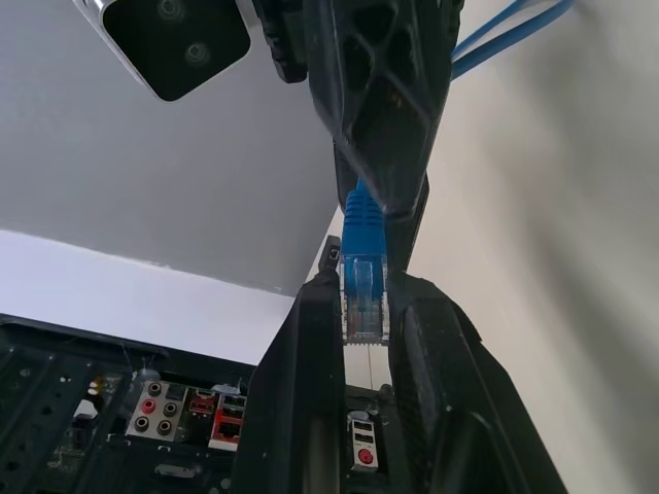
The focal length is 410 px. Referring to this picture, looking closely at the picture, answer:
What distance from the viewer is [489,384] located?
63 millimetres

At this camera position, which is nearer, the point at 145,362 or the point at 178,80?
the point at 178,80

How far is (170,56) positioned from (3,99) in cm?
68.9

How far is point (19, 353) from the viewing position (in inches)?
9.27

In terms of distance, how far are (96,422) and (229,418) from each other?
2.79 inches

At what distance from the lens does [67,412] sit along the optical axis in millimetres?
220

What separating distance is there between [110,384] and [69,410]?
0.02 metres

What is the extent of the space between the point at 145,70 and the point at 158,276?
752mm

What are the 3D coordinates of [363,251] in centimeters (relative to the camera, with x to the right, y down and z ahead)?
(0.8, 0.1, 9.7)

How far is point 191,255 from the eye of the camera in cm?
81.1

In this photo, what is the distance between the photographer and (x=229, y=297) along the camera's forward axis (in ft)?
2.69

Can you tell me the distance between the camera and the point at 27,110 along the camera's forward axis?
63.2 cm

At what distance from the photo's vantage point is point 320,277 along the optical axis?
0.10 metres

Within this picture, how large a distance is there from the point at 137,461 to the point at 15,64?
646 millimetres

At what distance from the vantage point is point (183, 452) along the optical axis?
21.5cm

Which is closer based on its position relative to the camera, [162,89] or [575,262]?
[162,89]

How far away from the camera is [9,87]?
1.991ft

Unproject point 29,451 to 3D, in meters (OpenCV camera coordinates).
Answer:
(-0.152, 0.103, 0.203)

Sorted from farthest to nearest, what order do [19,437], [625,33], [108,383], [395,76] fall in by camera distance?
1. [108,383]
2. [19,437]
3. [625,33]
4. [395,76]

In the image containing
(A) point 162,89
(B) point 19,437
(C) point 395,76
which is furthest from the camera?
(B) point 19,437

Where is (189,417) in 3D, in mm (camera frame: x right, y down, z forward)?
(-80, 97, 233)

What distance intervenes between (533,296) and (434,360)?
5.99 inches

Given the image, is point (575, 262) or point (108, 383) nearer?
point (575, 262)
